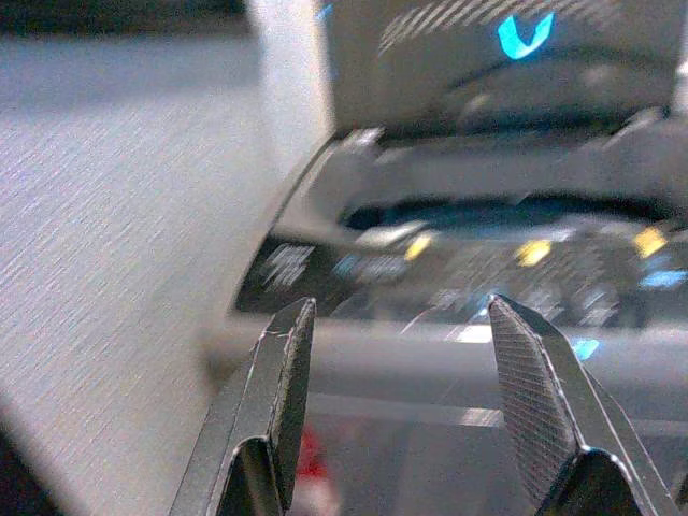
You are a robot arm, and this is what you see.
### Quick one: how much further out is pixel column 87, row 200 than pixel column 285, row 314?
32.2 cm

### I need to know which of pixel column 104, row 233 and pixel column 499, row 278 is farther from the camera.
pixel column 104, row 233

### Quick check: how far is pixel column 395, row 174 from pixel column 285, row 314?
49.8 cm

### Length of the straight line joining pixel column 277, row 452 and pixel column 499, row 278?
24.9 cm

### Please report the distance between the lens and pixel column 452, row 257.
31.4 cm

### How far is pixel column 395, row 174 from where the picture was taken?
57.7 cm

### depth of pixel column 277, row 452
7.2 cm

